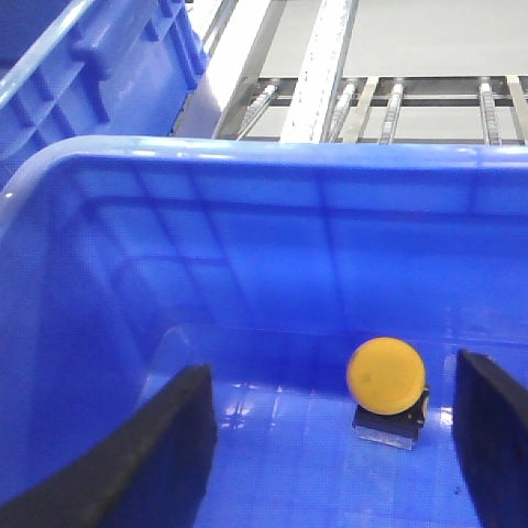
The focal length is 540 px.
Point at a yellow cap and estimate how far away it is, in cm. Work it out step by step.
Location: (385, 369)
Edge pixels: (347, 376), (425, 376)
Apparent span = 425 - 347 = 78 px
True span ~ 3.8 cm
Depth = focal length * true span / apparent span = 540 * 3.8 / 78 = 26.3 cm
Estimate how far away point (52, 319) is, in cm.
27.2
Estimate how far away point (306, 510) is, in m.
0.301
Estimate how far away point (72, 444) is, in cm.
29.2
